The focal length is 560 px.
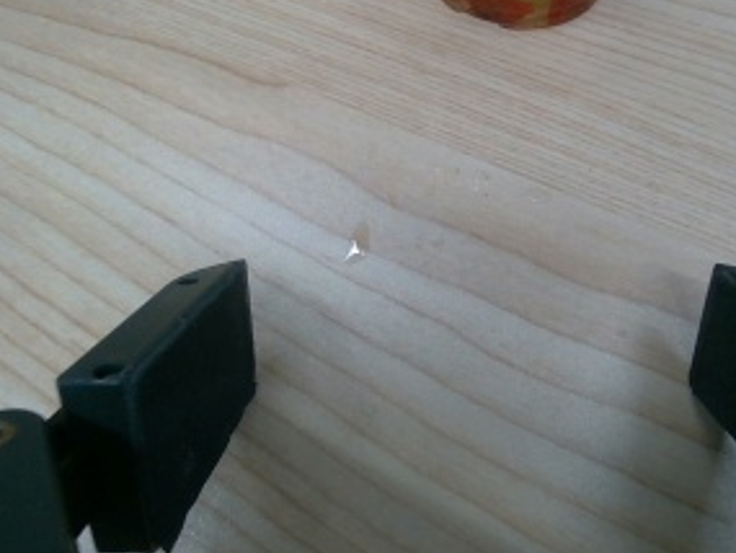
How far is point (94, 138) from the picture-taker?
133mm

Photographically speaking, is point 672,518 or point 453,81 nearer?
point 672,518

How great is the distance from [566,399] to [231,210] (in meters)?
0.076

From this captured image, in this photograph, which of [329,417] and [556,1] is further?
[556,1]

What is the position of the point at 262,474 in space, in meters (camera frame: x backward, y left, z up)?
(-0.096, 0.017, -0.033)

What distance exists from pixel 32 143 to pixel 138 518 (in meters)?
0.103

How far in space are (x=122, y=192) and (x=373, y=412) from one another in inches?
2.85

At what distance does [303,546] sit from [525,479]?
0.123 feet

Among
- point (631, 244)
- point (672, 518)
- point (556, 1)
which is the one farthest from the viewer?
point (556, 1)

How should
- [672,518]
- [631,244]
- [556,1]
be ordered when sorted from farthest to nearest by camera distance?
1. [556,1]
2. [631,244]
3. [672,518]

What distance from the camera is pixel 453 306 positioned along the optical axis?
107mm

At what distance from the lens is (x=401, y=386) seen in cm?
10.1

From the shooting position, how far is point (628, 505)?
0.290 feet

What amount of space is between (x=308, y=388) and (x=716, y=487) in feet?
0.233

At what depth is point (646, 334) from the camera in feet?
0.330

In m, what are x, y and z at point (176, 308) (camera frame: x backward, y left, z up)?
(-0.074, 0.024, -0.004)

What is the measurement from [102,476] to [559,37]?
134 mm

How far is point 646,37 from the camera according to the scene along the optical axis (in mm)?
134

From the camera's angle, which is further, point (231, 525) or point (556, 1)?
point (556, 1)

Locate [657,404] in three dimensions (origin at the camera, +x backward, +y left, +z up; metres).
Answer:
(-0.095, -0.051, -0.023)

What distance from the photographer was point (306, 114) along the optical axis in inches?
5.15

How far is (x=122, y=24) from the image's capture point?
0.492ft

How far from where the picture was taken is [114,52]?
0.476 feet
